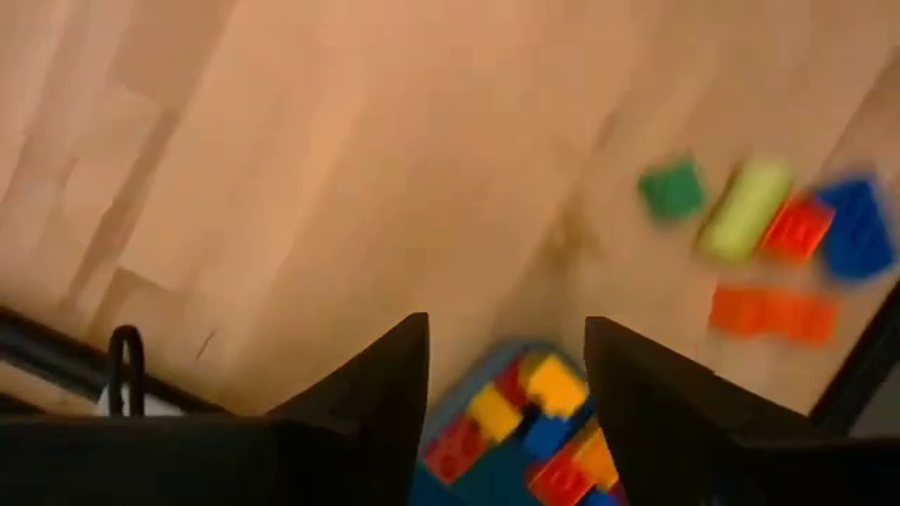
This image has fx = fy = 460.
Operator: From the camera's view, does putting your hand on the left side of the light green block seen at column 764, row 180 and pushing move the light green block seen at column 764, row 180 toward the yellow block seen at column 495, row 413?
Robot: no
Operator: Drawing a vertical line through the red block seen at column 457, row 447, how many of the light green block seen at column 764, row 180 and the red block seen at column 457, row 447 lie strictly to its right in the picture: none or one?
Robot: one
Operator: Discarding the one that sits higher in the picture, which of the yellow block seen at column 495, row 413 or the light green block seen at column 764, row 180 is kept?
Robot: the yellow block
